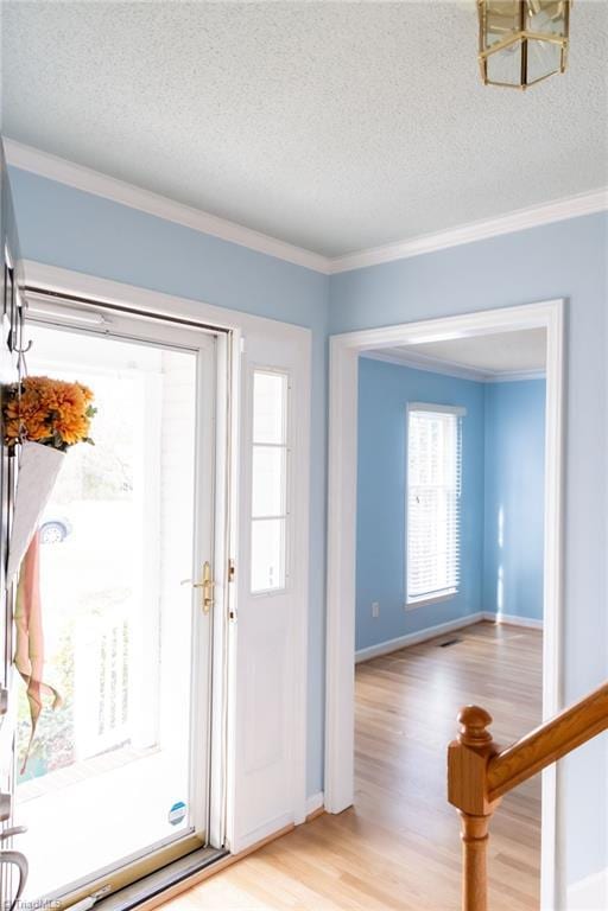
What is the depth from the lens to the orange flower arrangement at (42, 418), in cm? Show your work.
Edge pixels: (1, 411), (96, 411)
Real span parallel to the image plane ≈ 22.6 cm
Apparent span = 96 − 1 = 95 px
Focal length ≈ 650 px
Distance = focal length × real span ÷ apparent span = 650 × 22.6 ÷ 95 = 154.6 cm
